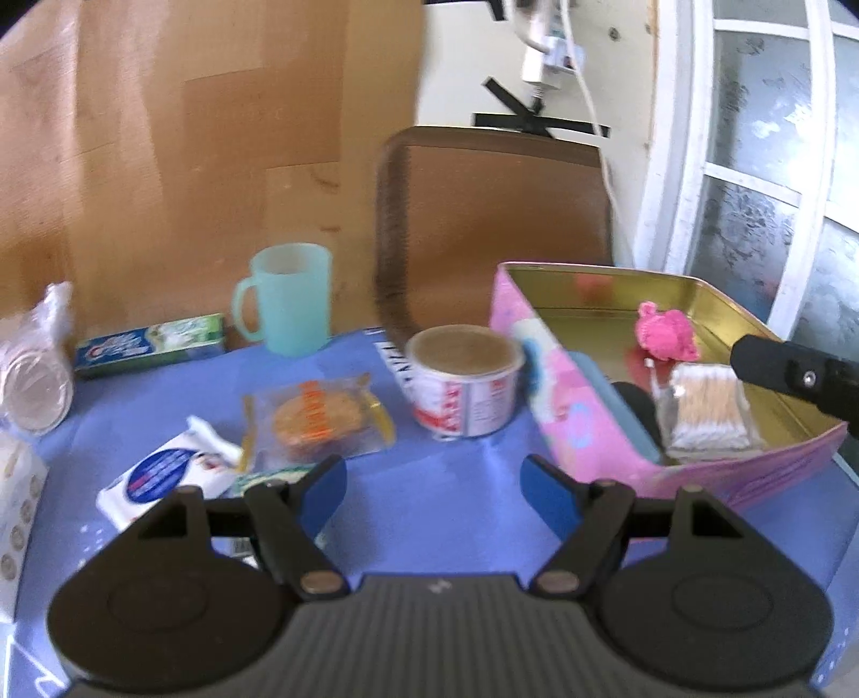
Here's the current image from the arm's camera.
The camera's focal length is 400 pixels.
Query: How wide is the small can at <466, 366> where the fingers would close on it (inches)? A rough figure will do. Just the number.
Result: 3
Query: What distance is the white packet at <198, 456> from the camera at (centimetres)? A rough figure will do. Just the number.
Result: 24
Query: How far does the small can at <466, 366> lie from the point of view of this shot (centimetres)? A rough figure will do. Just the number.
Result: 28
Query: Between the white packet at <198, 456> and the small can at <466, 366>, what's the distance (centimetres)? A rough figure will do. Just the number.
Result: 20
